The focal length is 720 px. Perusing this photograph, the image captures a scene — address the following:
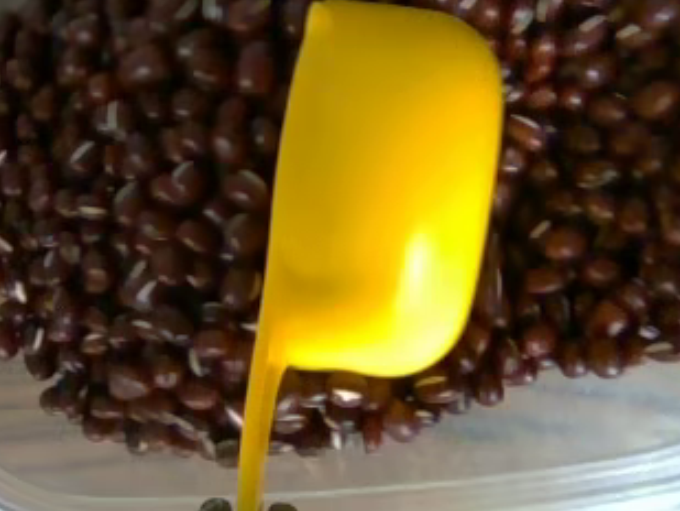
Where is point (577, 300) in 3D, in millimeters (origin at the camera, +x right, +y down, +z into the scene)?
(40, 8, 126)

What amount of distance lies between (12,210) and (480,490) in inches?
5.04

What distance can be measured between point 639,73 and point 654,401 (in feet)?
0.27

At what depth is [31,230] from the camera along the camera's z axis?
0.422 feet

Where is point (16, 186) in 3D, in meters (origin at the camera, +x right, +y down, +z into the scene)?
(-0.060, -0.013, 0.128)

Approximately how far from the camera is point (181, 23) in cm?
12.2

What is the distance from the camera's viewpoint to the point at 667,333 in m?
0.12

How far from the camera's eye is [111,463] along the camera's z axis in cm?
18.8

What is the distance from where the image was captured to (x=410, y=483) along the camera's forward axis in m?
0.18

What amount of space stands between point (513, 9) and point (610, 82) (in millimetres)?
20

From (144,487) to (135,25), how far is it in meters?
0.12

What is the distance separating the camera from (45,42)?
12.9cm

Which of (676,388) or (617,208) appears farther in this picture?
(676,388)

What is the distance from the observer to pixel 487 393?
125mm

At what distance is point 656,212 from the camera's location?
12.4 centimetres

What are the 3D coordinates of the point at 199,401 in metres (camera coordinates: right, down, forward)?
(-0.025, 0.026, 0.126)

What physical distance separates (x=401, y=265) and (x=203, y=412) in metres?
0.05

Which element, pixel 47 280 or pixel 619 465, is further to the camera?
pixel 619 465

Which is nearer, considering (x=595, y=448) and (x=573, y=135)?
(x=573, y=135)

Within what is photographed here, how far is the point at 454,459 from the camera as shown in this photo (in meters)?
0.18

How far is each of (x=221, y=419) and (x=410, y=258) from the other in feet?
0.16
